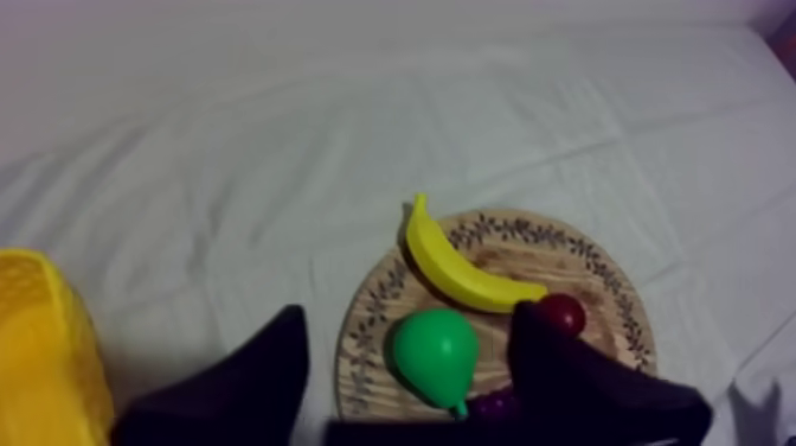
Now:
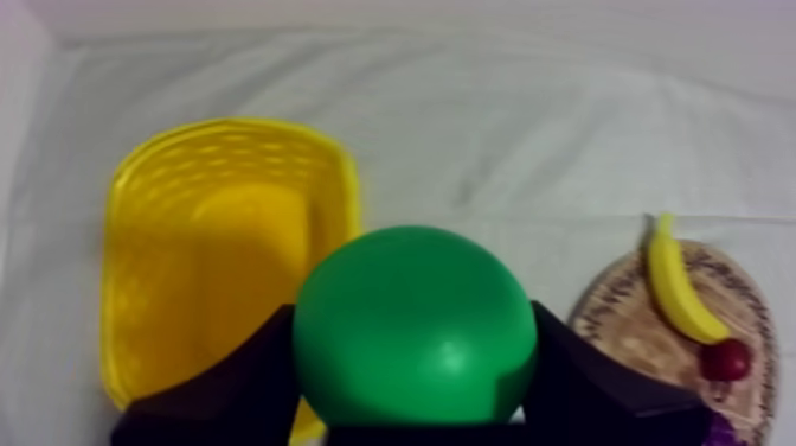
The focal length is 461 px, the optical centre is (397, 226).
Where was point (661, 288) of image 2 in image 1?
[432, 275]
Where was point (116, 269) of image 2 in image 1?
out of view
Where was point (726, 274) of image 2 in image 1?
[526, 229]
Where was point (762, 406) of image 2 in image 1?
[632, 348]
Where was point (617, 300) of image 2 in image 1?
[385, 305]
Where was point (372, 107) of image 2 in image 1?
[105, 202]
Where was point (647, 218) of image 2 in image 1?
[406, 207]
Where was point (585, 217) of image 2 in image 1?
[328, 233]
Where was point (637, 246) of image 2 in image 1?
[398, 240]
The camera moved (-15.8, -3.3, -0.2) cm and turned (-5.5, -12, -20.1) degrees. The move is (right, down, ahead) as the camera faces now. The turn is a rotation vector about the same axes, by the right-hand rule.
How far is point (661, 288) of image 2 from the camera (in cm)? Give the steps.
Same point in image 1: (432, 275)
Lens distortion: too large to triangulate
Estimated depth: about 39.7 cm
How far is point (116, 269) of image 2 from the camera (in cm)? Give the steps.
Same point in image 1: out of view, so can't triangulate
Estimated depth: about 29.3 cm
